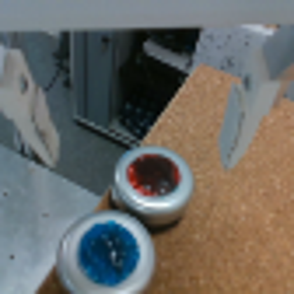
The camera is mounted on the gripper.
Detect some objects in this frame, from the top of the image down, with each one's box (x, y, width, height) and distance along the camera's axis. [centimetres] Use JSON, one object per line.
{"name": "gray metal cabinet", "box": [74, 32, 42, 98], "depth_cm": 154.6}
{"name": "silver container blue contents", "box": [112, 147, 80, 81], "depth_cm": 29.2}
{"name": "silver container blue contents", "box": [56, 210, 98, 84], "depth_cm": 25.1}

